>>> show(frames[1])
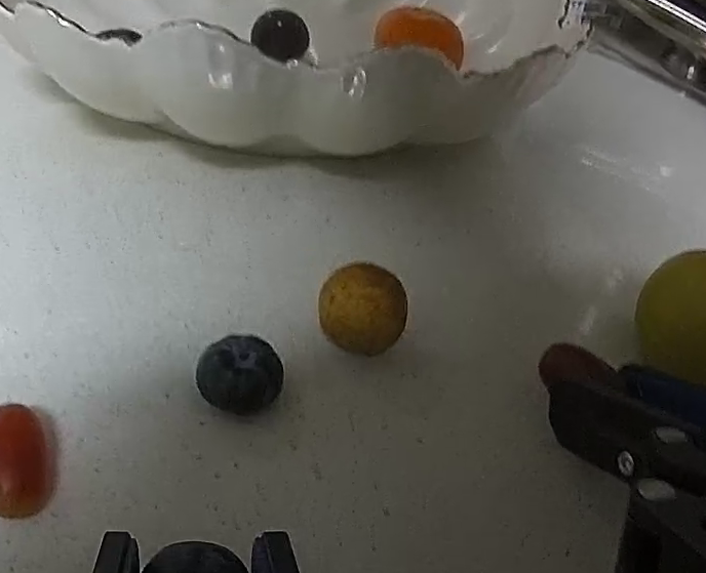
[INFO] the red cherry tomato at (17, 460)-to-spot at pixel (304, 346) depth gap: 57 millimetres.
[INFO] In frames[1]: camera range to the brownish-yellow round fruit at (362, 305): 173 millimetres.
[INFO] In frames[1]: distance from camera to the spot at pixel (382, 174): 259 millimetres.
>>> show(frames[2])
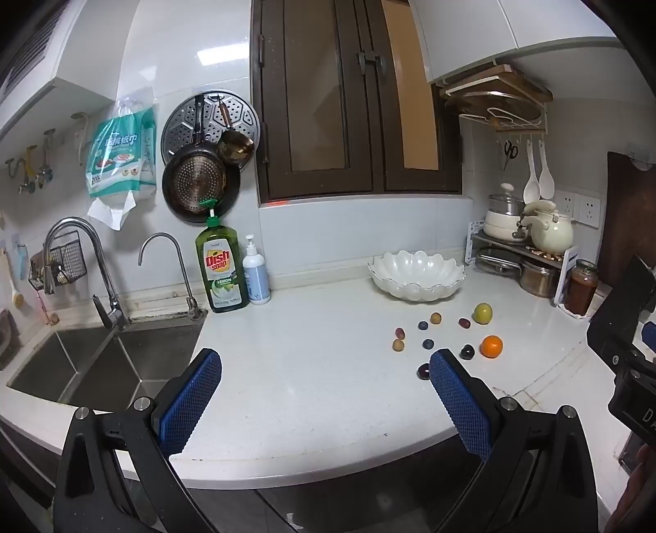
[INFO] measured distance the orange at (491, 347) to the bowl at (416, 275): 405 millimetres.
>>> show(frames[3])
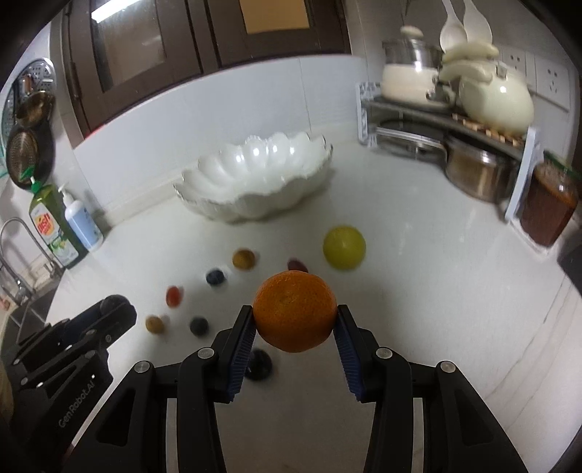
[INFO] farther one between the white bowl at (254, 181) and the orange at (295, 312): The white bowl.
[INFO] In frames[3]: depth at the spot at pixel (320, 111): 480 millimetres.
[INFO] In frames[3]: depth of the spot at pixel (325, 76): 420 millimetres.
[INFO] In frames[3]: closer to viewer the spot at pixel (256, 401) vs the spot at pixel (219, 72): The spot at pixel (256, 401).
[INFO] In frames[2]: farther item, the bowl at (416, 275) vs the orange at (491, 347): The bowl.
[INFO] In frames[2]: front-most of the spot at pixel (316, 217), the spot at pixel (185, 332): The spot at pixel (185, 332).
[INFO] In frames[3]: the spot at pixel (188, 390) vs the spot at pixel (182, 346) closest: The spot at pixel (188, 390).
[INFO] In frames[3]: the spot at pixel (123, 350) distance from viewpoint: 203 millimetres.
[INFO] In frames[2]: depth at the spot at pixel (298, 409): 343 millimetres.
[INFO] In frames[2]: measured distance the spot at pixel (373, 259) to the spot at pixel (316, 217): 209 millimetres.
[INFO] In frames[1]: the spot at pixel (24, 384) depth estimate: 154 millimetres.
